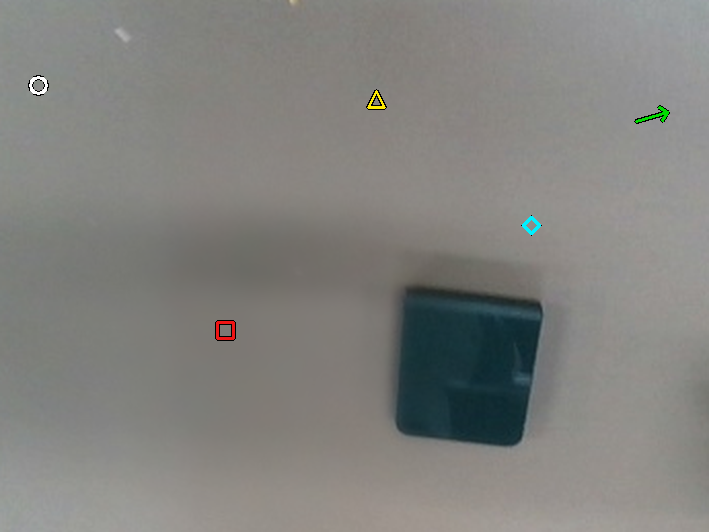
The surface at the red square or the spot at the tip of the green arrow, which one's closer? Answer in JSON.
{"value": "spot at the tip of the green arrow"}
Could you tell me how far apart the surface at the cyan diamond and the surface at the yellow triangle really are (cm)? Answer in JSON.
{"value_cm": 9.5}
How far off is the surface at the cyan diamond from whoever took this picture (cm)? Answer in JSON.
{"value_cm": 39.0}
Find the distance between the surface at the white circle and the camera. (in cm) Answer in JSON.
{"value_cm": 41.2}
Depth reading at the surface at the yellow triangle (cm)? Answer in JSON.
{"value_cm": 38.2}
